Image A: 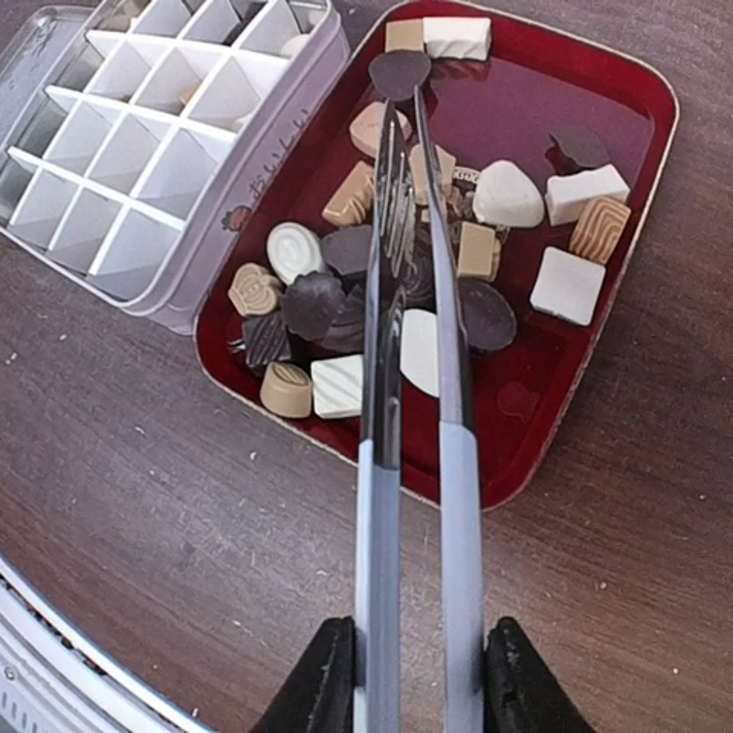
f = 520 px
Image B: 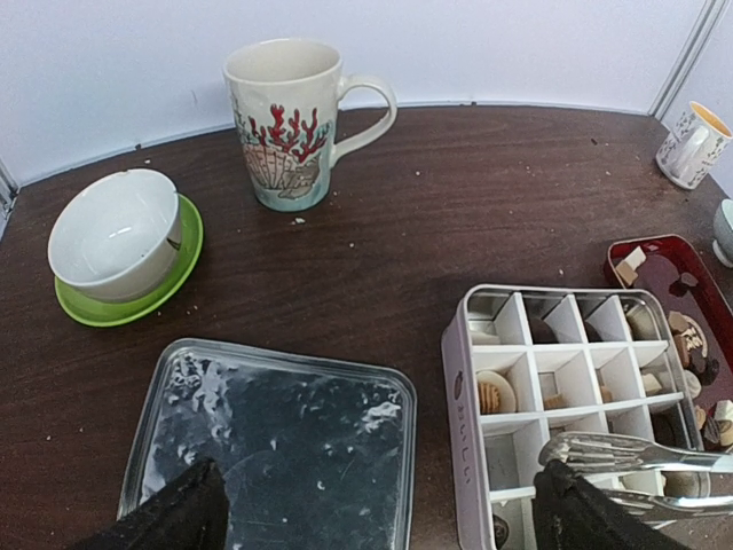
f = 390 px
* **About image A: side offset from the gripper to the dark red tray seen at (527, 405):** Right: 0.05 metres.
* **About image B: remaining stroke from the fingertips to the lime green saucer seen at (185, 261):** 0.21 metres.
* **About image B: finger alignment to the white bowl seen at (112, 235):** Left: 0.23 metres and up: 0.01 metres.
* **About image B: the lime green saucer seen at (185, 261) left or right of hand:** Left.
